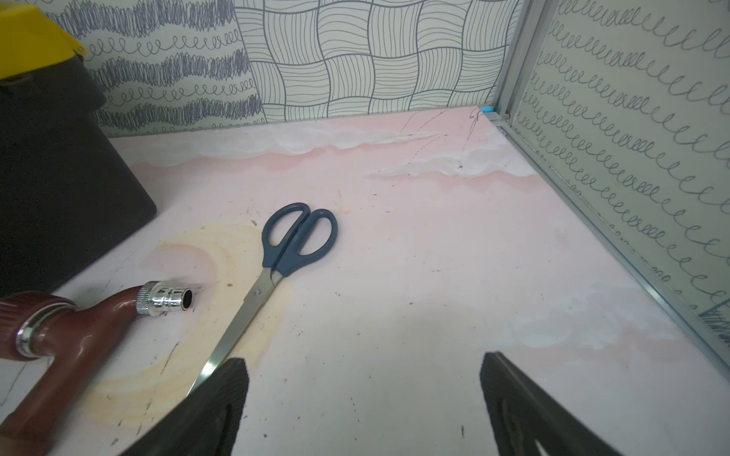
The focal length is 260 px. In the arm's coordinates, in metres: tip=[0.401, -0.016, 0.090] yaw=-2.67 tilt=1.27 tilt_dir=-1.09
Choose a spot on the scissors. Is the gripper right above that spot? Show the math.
Scissors: at (282, 258)
Spot straight below the gripper: (365, 417)
Gap right in the picture ≈ -0.069 m
Gap up in the picture ≈ 0.099 m
Picture right, in the arm's axes = (cos(yaw), sin(yaw)) = (cos(-2.67), sin(-2.67)) = (-0.891, -0.454)
Picture up, in the arm's axes = (-sin(yaw), cos(yaw)) = (0.454, -0.891)
Move = gap right × picture right + gap up × picture up = -0.069 × (-0.891, -0.454) + 0.099 × (0.454, -0.891) = (0.106, -0.057) m
New position = tip + move = (0.401, -0.016) + (0.106, -0.057) = (0.507, -0.073) m
Distance to move = √(0.106² + (-0.057)²) = 0.120 m
Lined up (within 0.02 m)? 0.120 ≥ 0.02, so no
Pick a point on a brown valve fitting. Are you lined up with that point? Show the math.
Brown valve fitting: at (74, 341)
Spot straight below the gripper: (365, 417)
Gap right in the picture ≈ -0.176 m
Gap up in the picture ≈ 0.030 m
Picture right, in the arm's axes = (cos(yaw), sin(yaw)) = (cos(-2.67), sin(-2.67)) = (-0.891, -0.454)
Picture up, in the arm's axes = (-sin(yaw), cos(yaw)) = (0.454, -0.891)
Move = gap right × picture right + gap up × picture up = -0.176 × (-0.891, -0.454) + 0.030 × (0.454, -0.891) = (0.170, 0.053) m
New position = tip + move = (0.401, -0.016) + (0.170, 0.053) = (0.571, 0.037) m
Distance to move = √(0.170² + 0.053²) = 0.178 m
Lined up (within 0.02 m)? 0.178 ≥ 0.02, so no
